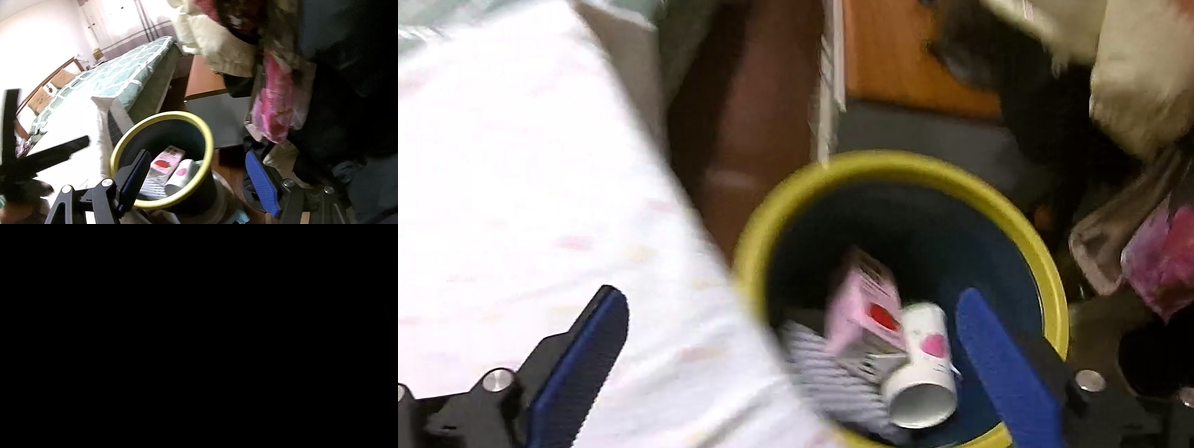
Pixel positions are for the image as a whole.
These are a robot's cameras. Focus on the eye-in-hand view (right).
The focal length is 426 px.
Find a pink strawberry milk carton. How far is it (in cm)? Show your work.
Location: (865, 306)
Edges: (824, 321), (900, 312)
Size in the image = sqrt((900 - 824)^2 + (321 - 312)^2) = 77 px
Real size ≈ 6.2 cm
Distance = focal length * real size / size in the image = 426 * 6.2 / 77 = 34.3 cm
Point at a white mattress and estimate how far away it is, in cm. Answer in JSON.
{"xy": [468, 220], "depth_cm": 20.1}
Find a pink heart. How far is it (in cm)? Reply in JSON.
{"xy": [933, 345], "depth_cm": 30.1}
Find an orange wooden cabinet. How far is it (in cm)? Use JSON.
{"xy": [889, 26], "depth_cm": 76.2}
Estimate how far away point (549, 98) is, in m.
0.270
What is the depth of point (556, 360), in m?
0.074
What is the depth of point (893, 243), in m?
0.376
